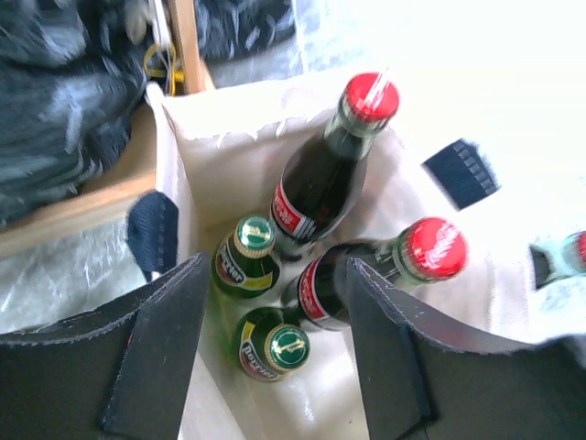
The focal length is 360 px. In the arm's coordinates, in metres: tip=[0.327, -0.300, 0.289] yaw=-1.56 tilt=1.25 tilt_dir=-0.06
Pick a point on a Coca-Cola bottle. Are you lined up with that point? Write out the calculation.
Coca-Cola bottle: pixel (322, 181)
Spot straight below the gripper: (244, 312)
Offset right in the picture ≈ 0.038 m
Offset up in the picture ≈ 0.073 m
Picture right, in the arm's axes = (cos(yaw), sin(yaw)) = (cos(-1.56), sin(-1.56)) = (0.011, -1.000)
Picture up, in the arm's axes = (-sin(yaw), cos(yaw)) = (1.000, 0.011)
Move = offset right × picture right + offset up × picture up = 0.038 × (0.011, -1.000) + 0.073 × (1.000, 0.011) = (0.073, -0.037) m
New position = tip + move = (0.327, -0.300) + (0.073, -0.037) = (0.400, -0.337) m
Length of the move = √(0.073² + (-0.037)²) = 0.082 m
Lined up (within 0.02 m)? 0.082 ≥ 0.02, so no
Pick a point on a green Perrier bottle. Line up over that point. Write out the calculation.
Green Perrier bottle: pixel (271, 347)
Spot straight below the gripper: (244, 312)
Offset right in the picture ≈ 0.011 m
Offset up in the picture ≈ -0.030 m
Picture right, in the arm's axes = (cos(yaw), sin(yaw)) = (cos(-1.56), sin(-1.56)) = (0.011, -1.000)
Picture up, in the arm's axes = (-sin(yaw), cos(yaw)) = (1.000, 0.011)
Move = offset right × picture right + offset up × picture up = 0.011 × (0.011, -1.000) + (-0.030) × (1.000, 0.011) = (-0.030, -0.011) m
New position = tip + move = (0.327, -0.300) + (-0.030, -0.011) = (0.297, -0.311) m
Length of the move = √((-0.030)² + (-0.011)²) = 0.032 m
Lined up before moving (within 0.02 m)? 0.032 ≥ 0.02, so no
